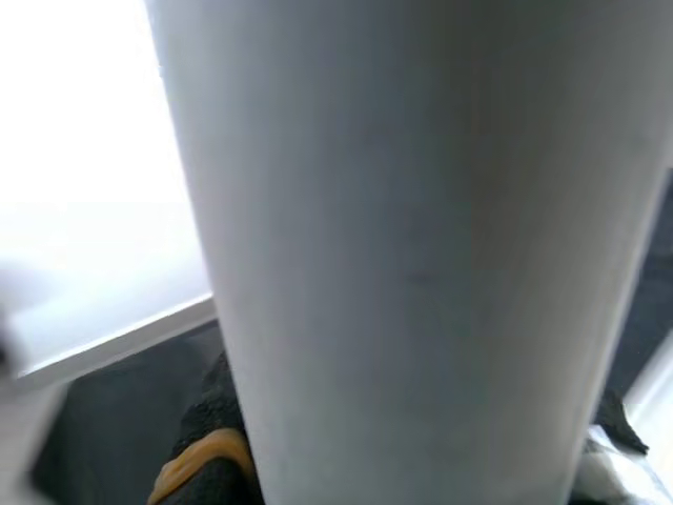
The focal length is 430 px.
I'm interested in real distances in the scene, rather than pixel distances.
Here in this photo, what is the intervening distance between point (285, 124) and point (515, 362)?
40 millimetres

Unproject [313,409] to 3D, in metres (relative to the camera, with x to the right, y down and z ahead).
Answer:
(-0.003, 0.024, 0.062)

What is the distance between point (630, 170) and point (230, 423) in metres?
0.065

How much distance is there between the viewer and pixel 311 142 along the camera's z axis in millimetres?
44

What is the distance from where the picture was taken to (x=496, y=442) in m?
0.061

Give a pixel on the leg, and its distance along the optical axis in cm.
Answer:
(421, 242), 4.6 cm

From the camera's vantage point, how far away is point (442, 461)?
62 millimetres

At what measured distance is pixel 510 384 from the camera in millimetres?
55

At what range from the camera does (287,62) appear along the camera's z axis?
0.043 m

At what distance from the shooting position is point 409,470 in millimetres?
64

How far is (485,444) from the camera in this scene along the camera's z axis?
0.061 m

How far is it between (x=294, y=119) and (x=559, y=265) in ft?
0.112

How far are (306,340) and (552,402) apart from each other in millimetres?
36

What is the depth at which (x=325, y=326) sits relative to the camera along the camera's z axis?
53 mm

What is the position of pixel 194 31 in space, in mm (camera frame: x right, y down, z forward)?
(-15, -23, 45)
